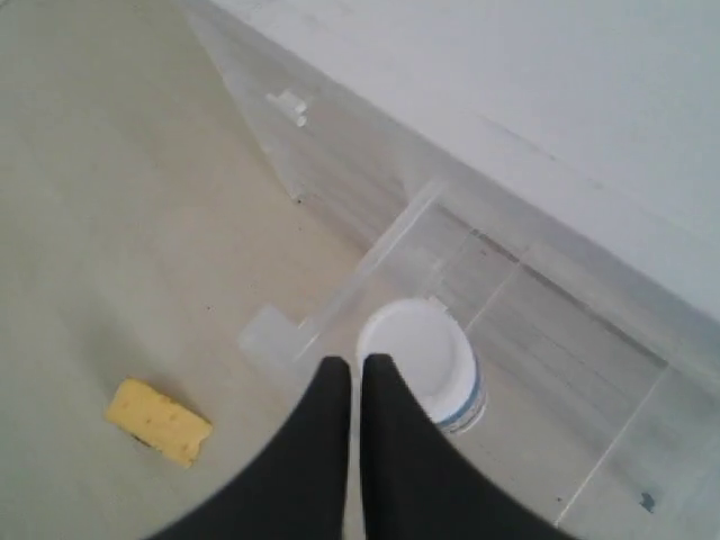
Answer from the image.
Report the depth value at the surface at (628, 96). Measure in cm. Leave out the unit.
19.2
Which sits in front relative to the camera, the surface at (191, 485) or the surface at (474, 505)?
surface at (474, 505)
Is the surface at (414, 491) farther from the camera than the surface at (93, 228), or is it the other way around?
surface at (93, 228)
Quick check: how far is the surface at (93, 228) from the surface at (710, 449) in cm? Leave out the unit.
51.2
Which is closer to the camera if you compare the surface at (259, 514) and the surface at (710, 449)?
surface at (259, 514)
Between the surface at (628, 96) and the surface at (414, 491), what's the distance in cm? Leave out the unit.
17.0
